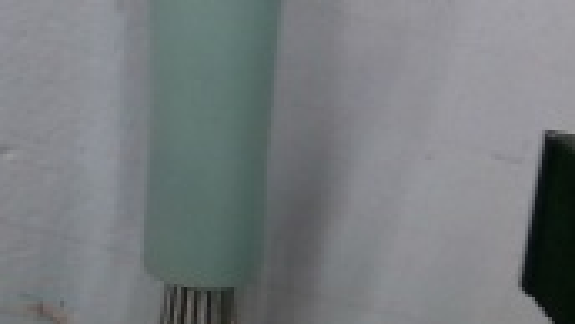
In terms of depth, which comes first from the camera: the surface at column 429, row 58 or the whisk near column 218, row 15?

Of the surface at column 429, row 58 and the whisk near column 218, row 15, the camera is closer to the whisk near column 218, row 15.

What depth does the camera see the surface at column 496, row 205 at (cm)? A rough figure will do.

In this image, the depth of the surface at column 496, row 205 is roughly 16 centimetres.

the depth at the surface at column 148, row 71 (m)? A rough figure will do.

From the lens, the surface at column 148, row 71 is about 0.14 metres away.

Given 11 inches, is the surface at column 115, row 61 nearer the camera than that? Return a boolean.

true

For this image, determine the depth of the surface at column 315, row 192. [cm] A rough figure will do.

The z-distance from the camera to the surface at column 315, row 192 is 15 centimetres.

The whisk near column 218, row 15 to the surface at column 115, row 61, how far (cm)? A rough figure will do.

A string stretched from the whisk near column 218, row 15 to the surface at column 115, row 61 would measure 3 centimetres.

